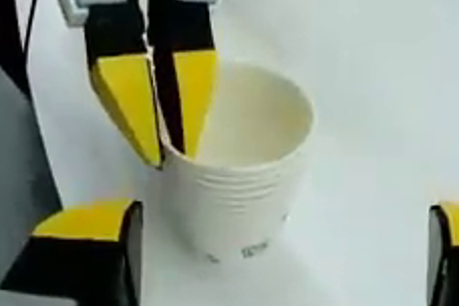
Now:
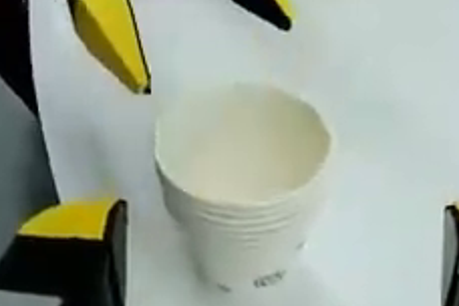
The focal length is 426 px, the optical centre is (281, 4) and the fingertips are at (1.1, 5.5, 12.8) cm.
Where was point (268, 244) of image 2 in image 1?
[255, 211]
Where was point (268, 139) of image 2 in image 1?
[255, 112]
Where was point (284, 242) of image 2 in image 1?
[270, 211]
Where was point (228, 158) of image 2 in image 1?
[220, 128]
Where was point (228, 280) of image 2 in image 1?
[216, 249]
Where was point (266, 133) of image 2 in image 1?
[253, 107]
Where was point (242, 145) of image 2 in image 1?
[233, 117]
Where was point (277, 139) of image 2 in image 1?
[263, 112]
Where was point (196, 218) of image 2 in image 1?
[189, 182]
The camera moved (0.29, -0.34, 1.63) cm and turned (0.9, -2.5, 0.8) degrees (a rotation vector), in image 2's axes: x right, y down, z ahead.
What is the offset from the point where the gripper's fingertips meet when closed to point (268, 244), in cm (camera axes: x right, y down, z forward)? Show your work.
Same point in image 1: (255, 211)
Lens distortion: too large to triangulate
Estimated depth ≈ 15.9 cm
Right of the camera ≈ -0.5 cm
Down from the camera ≈ 10.1 cm
From the fingertips = (right, down, depth) − fingertips = (-0.5, 10.1, 15.9) − (1.1, 5.5, 12.8) = (-1.6, 4.6, 3.1) cm
Is that point where the fingertips would close? no
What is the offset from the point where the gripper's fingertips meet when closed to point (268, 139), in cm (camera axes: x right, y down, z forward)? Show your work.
Same point in image 1: (255, 112)
Lens distortion: too large to triangulate
Estimated depth ≈ 18.6 cm
Right of the camera ≈ -0.6 cm
Down from the camera ≈ 6.1 cm
From the fingertips = (right, down, depth) − fingertips = (-0.6, 6.1, 18.6) − (1.1, 5.5, 12.8) = (-1.7, 0.6, 5.8) cm
Is that point where the fingertips would close? no
